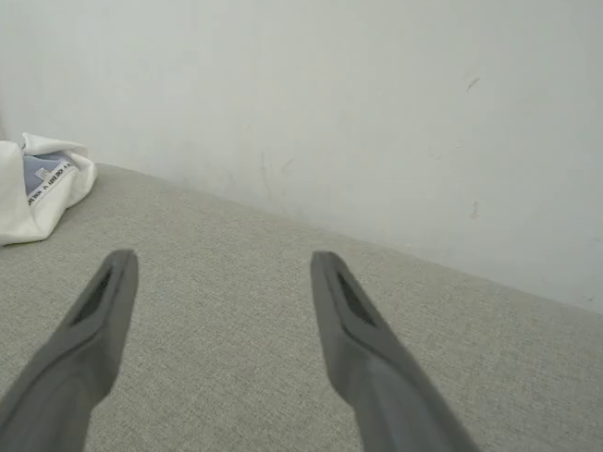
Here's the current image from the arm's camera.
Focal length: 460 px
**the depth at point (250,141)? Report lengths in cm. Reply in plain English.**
Somewhere near 61.4 cm.

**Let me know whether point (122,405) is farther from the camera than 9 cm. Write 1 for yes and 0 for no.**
1

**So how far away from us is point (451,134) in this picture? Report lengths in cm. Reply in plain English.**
About 48.0 cm.

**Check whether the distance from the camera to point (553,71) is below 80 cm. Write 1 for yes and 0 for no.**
1

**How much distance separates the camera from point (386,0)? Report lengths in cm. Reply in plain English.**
It's roughly 45.9 cm from the lens.

